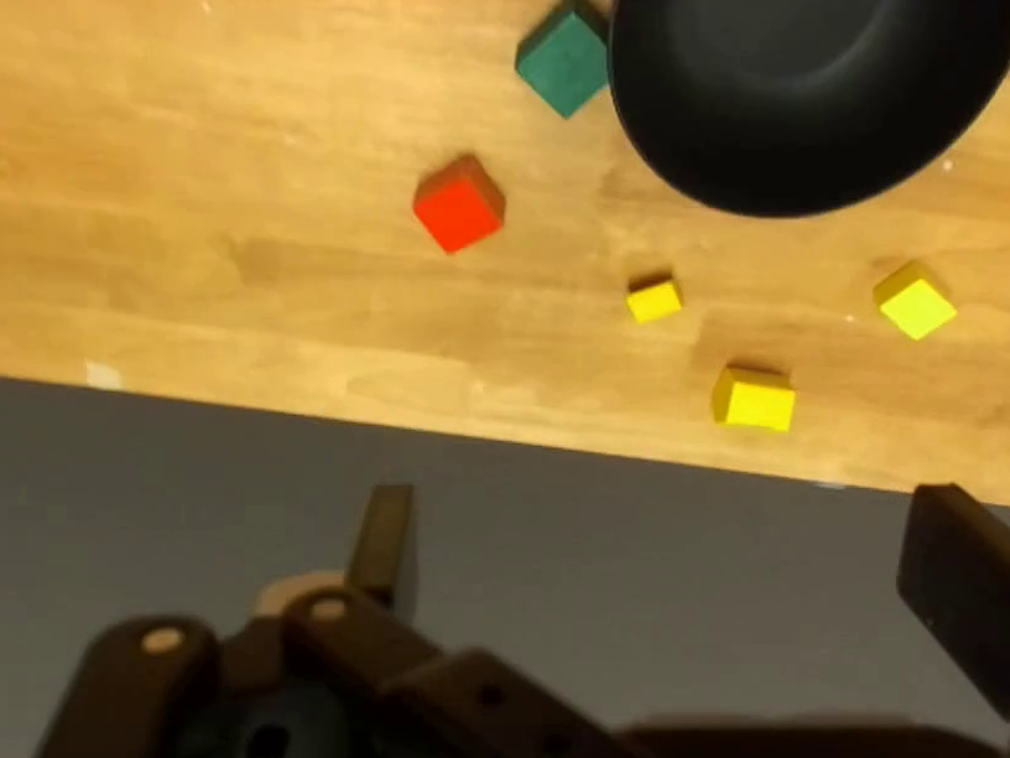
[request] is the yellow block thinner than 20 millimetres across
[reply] No.
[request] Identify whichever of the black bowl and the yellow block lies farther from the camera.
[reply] The yellow block.
